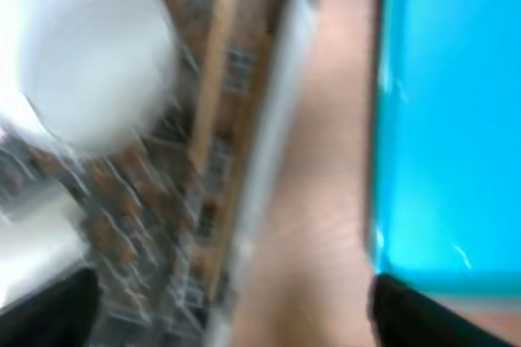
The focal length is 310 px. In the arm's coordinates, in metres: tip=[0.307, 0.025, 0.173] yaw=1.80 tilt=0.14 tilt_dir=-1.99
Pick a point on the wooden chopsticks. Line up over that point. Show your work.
Wooden chopsticks: pixel (205, 120)
Going straight down, the gripper lands at: (260, 139)
Offset right in the image ~ -0.045 m
Offset up in the image ~ 0.015 m
Image right, in the arm's axes = (cos(yaw), sin(yaw)) = (cos(1.80), sin(1.80)) = (-0.227, 0.974)
Image up, in the arm's axes = (-sin(yaw), cos(yaw)) = (-0.974, -0.227)
Move = offset right * image right + offset up * image up = -0.045 * (-0.227, 0.974) + 0.015 * (-0.974, -0.227) = (-0.004, -0.047) m
New position = tip + move = (0.307, 0.025) + (-0.004, -0.047) = (0.303, -0.022) m
Length of the move = sqrt((-0.004)**2 + (-0.047)**2) = 0.047 m
Lined up to begin with (within 0.02 m)? 0.047 >= 0.02, so no
